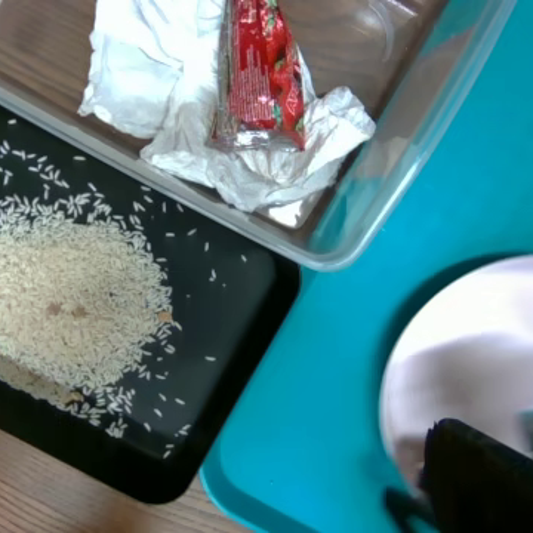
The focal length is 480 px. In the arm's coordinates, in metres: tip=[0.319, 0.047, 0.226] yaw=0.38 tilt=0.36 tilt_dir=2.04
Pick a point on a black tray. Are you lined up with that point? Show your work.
Black tray: pixel (231, 316)
Spot straight below the gripper: (208, 286)
Error right in the picture ≈ 0.016 m
Error up in the picture ≈ -0.019 m
Picture right, in the arm's axes = (cos(yaw), sin(yaw)) = (cos(0.38), sin(0.38)) = (0.929, 0.371)
Picture up, in the arm's axes = (-sin(yaw), cos(yaw)) = (-0.371, 0.929)
Move = error right × picture right + error up × picture up = 0.016 × (0.929, 0.371) + (-0.019) × (-0.371, 0.929) = (0.022, -0.012) m
Goal = tip + move = (0.319, 0.047) + (0.022, -0.012) = (0.341, 0.035) m
Distance to move = √(0.022² + (-0.012)²) = 0.025 m
Lined up (within 0.02 m)? 0.025 ≥ 0.02, so no
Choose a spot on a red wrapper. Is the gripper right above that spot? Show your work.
Red wrapper: pixel (261, 105)
Spot straight below the gripper: (208, 286)
Error right in the picture ≈ 0.029 m
Error up in the picture ≈ 0.107 m
Picture right, in the arm's axes = (cos(yaw), sin(yaw)) = (cos(0.38), sin(0.38)) = (0.929, 0.371)
Picture up, in the arm's axes = (-sin(yaw), cos(yaw)) = (-0.371, 0.929)
Move = error right × picture right + error up × picture up = 0.029 × (0.929, 0.371) + 0.107 × (-0.371, 0.929) = (-0.013, 0.110) m
Goal = tip + move = (0.319, 0.047) + (-0.013, 0.110) = (0.306, 0.157) m
Distance to move = √((-0.013)² + 0.110²) = 0.111 m
Lined up (within 0.02 m)? 0.111 ≥ 0.02, so no
